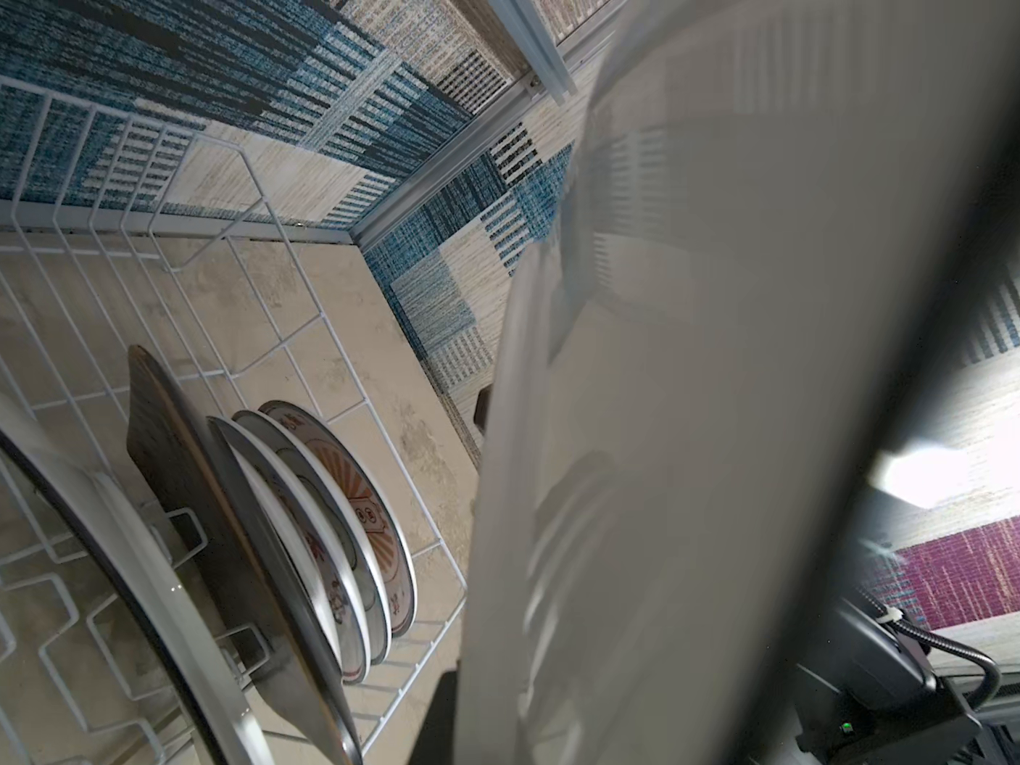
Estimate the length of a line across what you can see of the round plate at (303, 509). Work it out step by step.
Real span ≈ 14.2 cm
Edge pixels: (258, 438), (368, 665)
Span in the image = √((368 - 258)² + (665 - 438)²) = 252 px
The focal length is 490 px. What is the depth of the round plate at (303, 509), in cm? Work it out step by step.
Depth = focal length · real span / span in the image = 490 · 14.2 / 252 = 27.6 cm
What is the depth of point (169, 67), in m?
0.374
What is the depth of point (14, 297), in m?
0.352
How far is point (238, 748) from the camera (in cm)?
7.7
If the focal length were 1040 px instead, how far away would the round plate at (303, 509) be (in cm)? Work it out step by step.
Depth = focal length · real span / span in the image = 1040 · 14.2 / 252 = 58.6 cm
